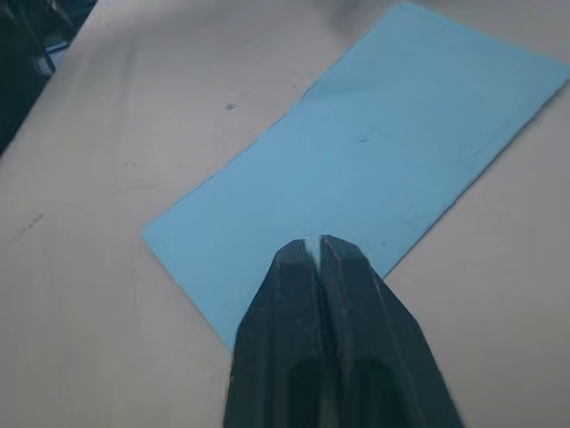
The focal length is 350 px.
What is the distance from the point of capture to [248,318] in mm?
69

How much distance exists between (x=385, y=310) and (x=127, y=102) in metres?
0.184

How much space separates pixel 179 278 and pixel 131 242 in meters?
0.029

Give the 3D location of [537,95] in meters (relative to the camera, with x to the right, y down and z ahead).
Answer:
(0.091, -0.042, 0.124)

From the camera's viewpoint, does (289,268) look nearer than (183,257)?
Yes

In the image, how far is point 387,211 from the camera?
0.112m

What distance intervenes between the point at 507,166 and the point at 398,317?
0.082 m

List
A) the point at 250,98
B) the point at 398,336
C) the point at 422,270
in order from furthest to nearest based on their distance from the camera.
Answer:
the point at 250,98, the point at 422,270, the point at 398,336

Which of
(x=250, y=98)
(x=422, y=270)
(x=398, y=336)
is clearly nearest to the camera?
(x=398, y=336)

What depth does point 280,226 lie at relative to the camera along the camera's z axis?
0.376ft

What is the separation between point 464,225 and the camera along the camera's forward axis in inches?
4.24

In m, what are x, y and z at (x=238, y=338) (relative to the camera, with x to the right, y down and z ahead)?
(-0.009, 0.024, 0.067)

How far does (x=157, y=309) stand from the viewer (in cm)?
11.1

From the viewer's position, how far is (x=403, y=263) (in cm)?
10.4

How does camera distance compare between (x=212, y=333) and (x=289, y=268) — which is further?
(x=212, y=333)

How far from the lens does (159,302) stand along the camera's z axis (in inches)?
4.39

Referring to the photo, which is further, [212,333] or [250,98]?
[250,98]

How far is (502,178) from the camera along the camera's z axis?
0.114 m

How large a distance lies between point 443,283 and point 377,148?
0.052m

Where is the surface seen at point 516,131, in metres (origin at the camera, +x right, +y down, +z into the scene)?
(0.080, -0.028, 0.119)

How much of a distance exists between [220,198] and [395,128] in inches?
2.73

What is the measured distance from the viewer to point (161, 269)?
0.118m

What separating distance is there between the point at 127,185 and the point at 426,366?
5.28 inches
